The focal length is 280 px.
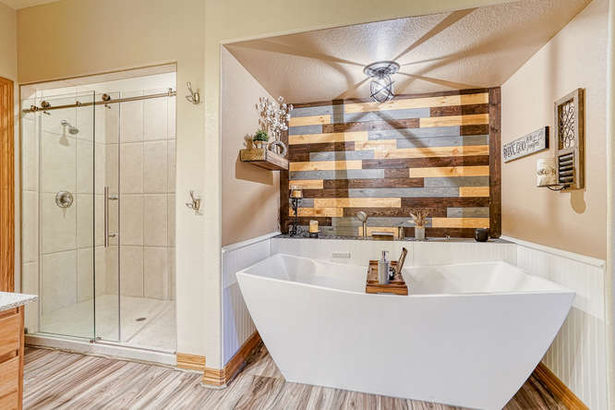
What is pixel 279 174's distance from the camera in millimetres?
3166

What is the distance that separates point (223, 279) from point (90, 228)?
5.50ft

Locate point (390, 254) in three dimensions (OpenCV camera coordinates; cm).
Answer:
(76, 45, 261)

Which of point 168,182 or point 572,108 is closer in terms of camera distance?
point 572,108

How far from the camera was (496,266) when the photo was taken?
2.27m

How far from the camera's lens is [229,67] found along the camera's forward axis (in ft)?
6.91

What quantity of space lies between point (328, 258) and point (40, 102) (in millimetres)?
3019

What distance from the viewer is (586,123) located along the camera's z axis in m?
1.62

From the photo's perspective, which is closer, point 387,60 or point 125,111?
point 387,60

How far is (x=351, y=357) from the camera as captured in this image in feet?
5.81

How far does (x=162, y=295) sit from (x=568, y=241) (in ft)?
12.7

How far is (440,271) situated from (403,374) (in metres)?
0.96

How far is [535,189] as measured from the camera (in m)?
2.15

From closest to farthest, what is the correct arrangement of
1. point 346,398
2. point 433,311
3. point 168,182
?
1. point 433,311
2. point 346,398
3. point 168,182

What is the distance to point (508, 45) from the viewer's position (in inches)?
78.9

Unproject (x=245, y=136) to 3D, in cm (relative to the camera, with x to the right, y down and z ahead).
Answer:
(-52, -57, 236)

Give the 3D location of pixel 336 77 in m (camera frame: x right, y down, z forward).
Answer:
(0.26, -1.13, 2.50)

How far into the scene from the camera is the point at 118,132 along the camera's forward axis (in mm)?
3119

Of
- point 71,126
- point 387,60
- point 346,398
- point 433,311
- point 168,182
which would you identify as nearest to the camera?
point 433,311

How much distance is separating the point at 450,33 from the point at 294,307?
2032mm

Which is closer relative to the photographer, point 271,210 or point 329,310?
point 329,310

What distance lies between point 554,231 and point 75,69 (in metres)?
3.90

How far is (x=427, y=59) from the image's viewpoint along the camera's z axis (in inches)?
86.0
